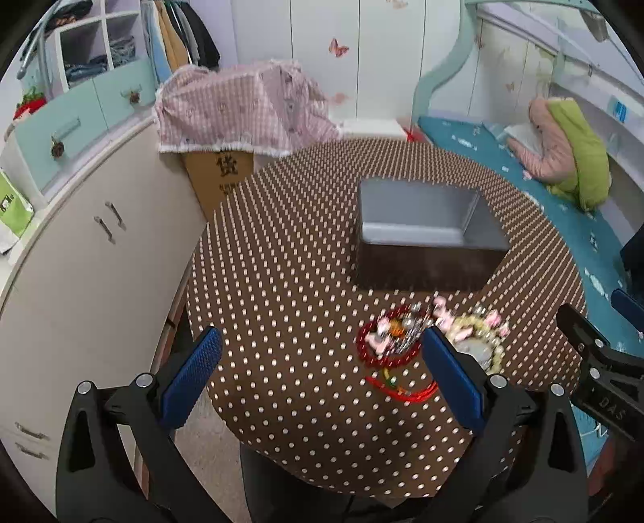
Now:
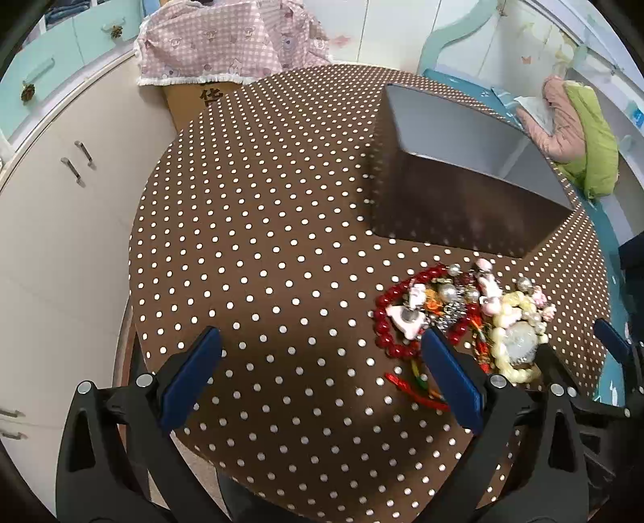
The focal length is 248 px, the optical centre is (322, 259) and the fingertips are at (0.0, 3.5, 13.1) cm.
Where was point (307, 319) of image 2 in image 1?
[313, 346]
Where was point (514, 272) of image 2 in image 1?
[471, 302]
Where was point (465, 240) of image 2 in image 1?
[427, 285]
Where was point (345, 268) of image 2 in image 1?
[338, 313]
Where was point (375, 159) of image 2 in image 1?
[356, 237]
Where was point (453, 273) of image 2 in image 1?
[414, 310]
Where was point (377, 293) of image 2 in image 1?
[359, 327]
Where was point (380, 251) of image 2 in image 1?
[362, 299]
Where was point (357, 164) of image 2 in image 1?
[346, 240]
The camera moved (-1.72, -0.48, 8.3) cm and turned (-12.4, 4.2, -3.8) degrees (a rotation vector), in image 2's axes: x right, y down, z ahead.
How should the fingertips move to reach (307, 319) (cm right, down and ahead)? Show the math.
In image 1: (313, 346)
Lens distortion: too large to triangulate
Depth ≈ 13.1 cm
Right of the camera = (x − centre x) × depth ÷ focal length = (307 − 322) × 13.1 ÷ 248 = -0.8 cm
Down from the camera = (y − centre y) × depth ÷ focal length = (319 − 259) × 13.1 ÷ 248 = 3.2 cm
Offset = (right, down, depth) − fingertips = (-0.8, 3.2, 13.1) − (0.0, 3.5, 13.1) = (-0.8, -0.3, 0.0) cm
Between the fingers? yes
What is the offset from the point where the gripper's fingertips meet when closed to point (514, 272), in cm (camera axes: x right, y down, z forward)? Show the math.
In image 1: (471, 302)
Lens distortion: too large to triangulate
Depth ≈ 15.2 cm
Right of the camera ≈ 15.2 cm
Down from the camera ≈ 1.0 cm
Offset = (right, down, depth) − fingertips = (15.2, 1.0, 15.2) − (0.0, 3.5, 13.1) = (15.2, -2.5, 2.1) cm
Between the fingers? no
